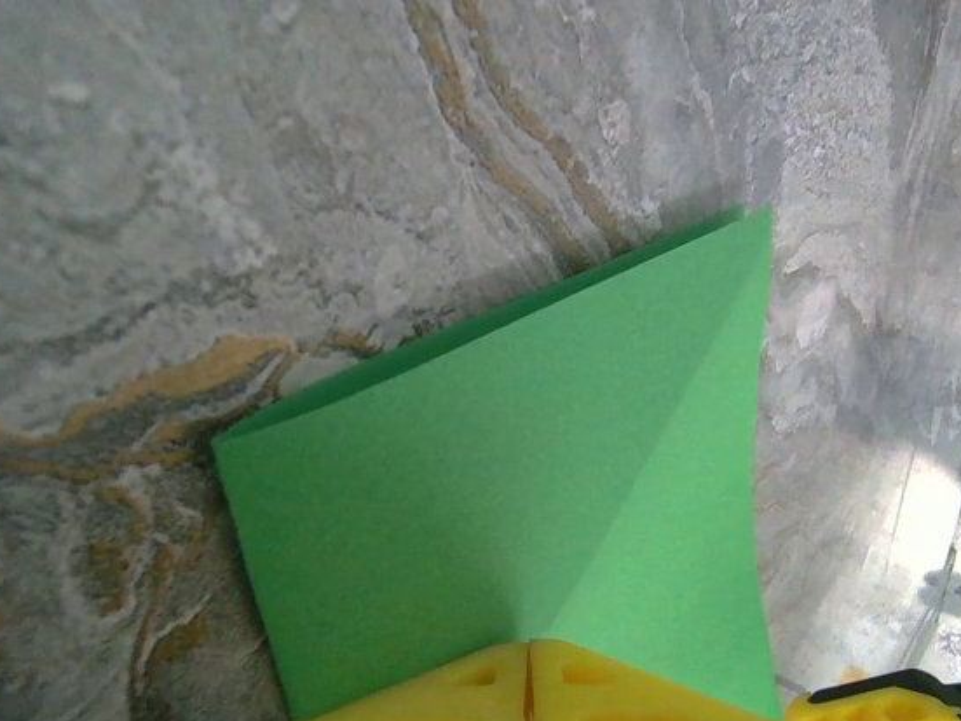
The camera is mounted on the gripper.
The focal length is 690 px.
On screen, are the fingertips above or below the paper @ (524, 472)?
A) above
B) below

B) below

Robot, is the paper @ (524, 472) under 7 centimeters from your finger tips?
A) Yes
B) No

A) Yes

